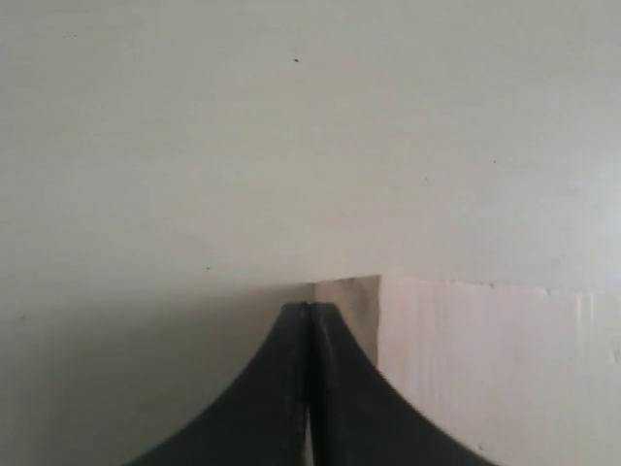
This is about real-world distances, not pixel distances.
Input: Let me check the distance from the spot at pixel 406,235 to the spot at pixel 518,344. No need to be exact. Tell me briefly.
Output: I'd say 0.09 meters.
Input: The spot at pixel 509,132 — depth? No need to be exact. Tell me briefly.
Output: That's 0.25 meters.
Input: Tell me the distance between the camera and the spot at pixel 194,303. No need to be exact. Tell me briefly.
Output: Its depth is about 0.20 meters.
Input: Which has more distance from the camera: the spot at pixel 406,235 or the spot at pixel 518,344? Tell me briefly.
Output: The spot at pixel 406,235 is deeper.
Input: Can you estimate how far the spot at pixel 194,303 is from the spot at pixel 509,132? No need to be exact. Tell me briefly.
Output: About 0.18 meters.
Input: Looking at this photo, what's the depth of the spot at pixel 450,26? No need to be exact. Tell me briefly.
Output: It's about 0.25 meters away.
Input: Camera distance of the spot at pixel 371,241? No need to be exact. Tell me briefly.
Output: Roughly 0.22 meters.
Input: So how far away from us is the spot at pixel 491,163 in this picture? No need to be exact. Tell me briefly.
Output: Depth: 0.24 meters.
